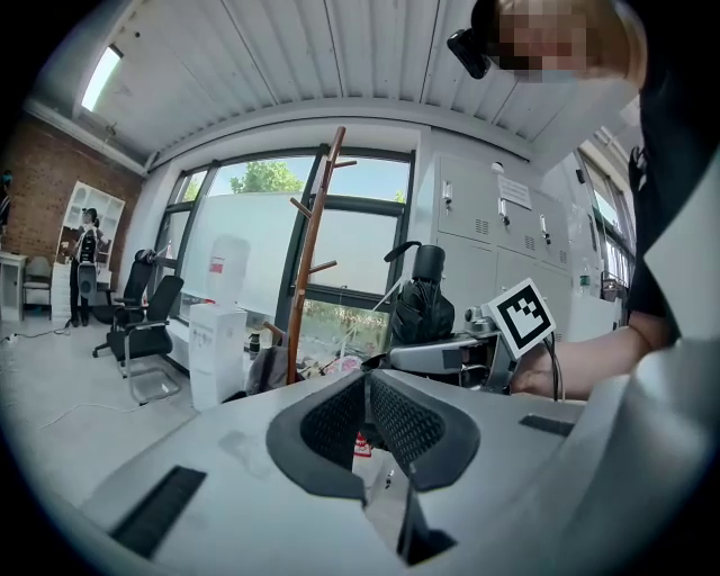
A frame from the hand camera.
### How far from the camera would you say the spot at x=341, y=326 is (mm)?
1499 mm

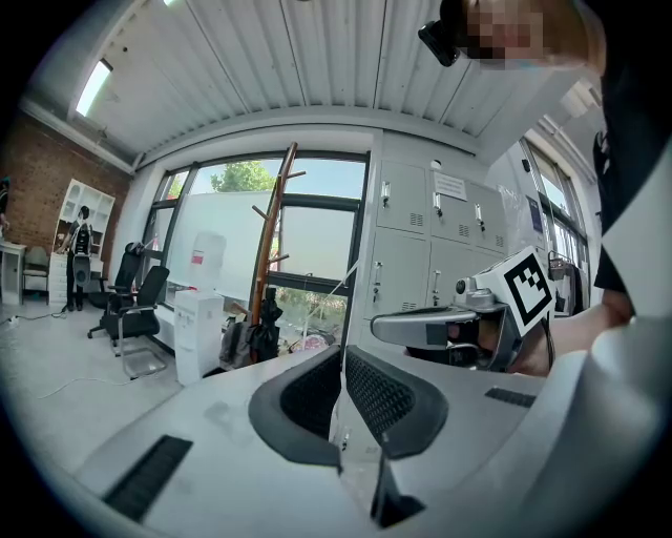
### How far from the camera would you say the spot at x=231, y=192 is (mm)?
1680 mm

